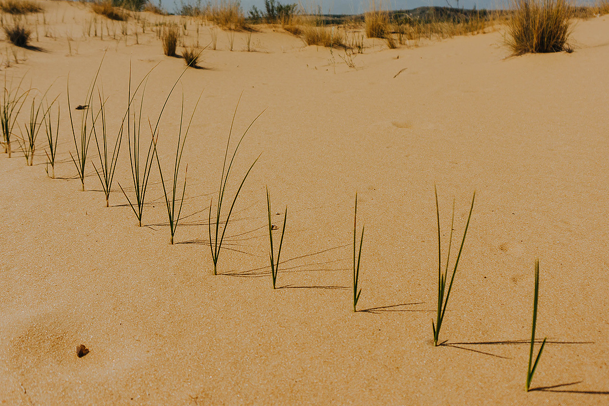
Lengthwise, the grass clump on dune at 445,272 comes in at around 261 mm.
